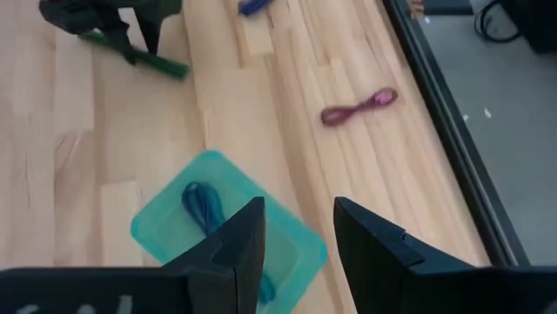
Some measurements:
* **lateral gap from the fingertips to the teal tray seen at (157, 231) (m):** left: 0.160
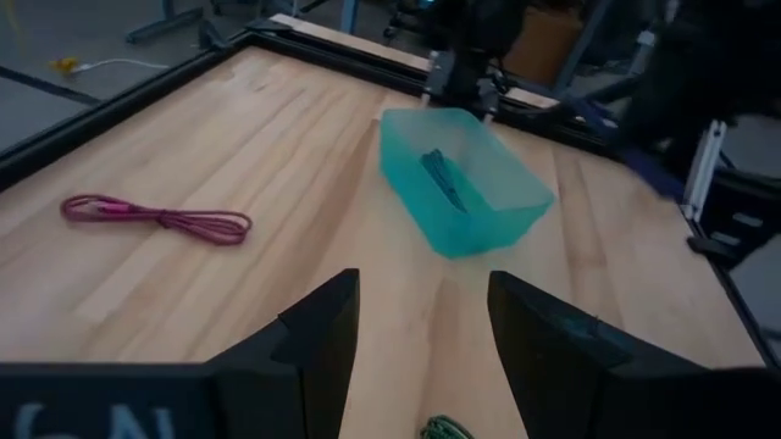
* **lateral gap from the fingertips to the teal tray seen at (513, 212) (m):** right: 0.105
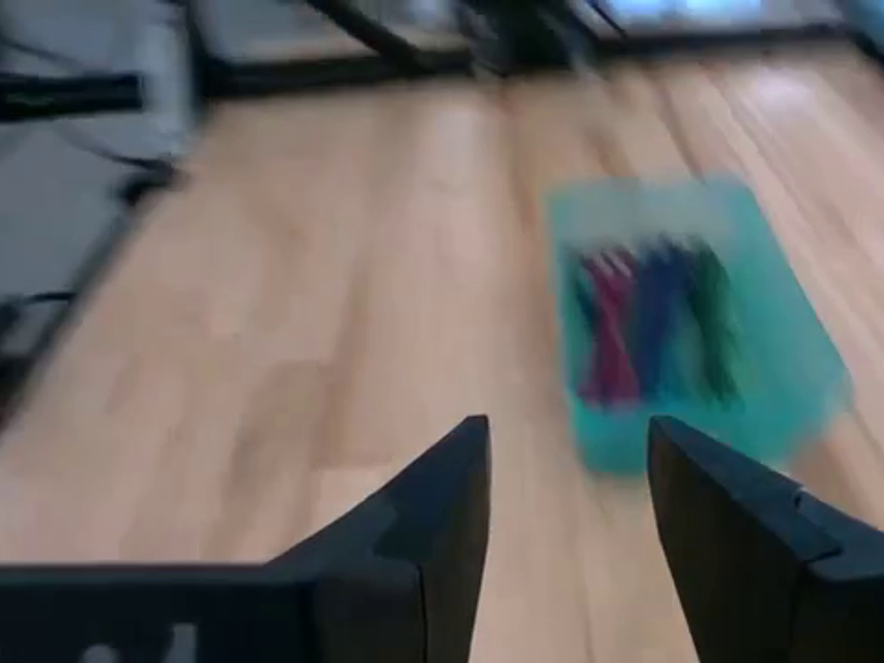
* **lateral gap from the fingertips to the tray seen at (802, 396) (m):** right: 0.118
